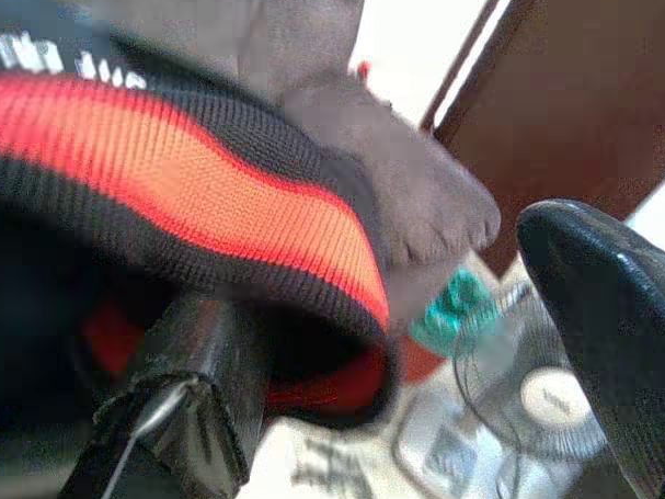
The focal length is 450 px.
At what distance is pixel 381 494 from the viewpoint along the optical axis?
90.1 centimetres

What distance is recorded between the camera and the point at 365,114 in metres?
0.911

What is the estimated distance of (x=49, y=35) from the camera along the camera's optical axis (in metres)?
0.072

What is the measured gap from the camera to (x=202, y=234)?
0.067 m

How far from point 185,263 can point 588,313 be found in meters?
0.067

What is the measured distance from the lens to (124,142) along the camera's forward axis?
6.2 cm

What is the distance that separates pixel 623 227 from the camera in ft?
0.257

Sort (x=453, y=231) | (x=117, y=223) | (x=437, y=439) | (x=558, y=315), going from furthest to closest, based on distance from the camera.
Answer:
1. (x=437, y=439)
2. (x=453, y=231)
3. (x=558, y=315)
4. (x=117, y=223)

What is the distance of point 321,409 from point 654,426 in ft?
0.178

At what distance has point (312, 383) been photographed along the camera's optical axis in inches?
3.17

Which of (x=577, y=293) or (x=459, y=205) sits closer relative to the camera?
(x=577, y=293)

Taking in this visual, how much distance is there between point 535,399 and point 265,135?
0.797m

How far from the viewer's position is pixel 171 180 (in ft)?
0.214

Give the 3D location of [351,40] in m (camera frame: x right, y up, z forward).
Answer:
(0.045, 0.501, 1.045)

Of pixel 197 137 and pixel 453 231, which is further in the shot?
pixel 453 231

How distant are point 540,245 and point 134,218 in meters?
0.074

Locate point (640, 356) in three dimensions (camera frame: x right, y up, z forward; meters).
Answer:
(0.045, -0.016, 0.064)

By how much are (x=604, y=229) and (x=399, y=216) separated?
67.9 centimetres

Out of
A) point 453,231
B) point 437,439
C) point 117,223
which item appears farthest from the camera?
point 437,439

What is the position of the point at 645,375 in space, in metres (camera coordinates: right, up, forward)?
(0.045, -0.018, 0.062)

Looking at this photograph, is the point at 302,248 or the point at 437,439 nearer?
the point at 302,248

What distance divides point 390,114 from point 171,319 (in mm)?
943

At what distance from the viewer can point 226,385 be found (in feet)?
0.199
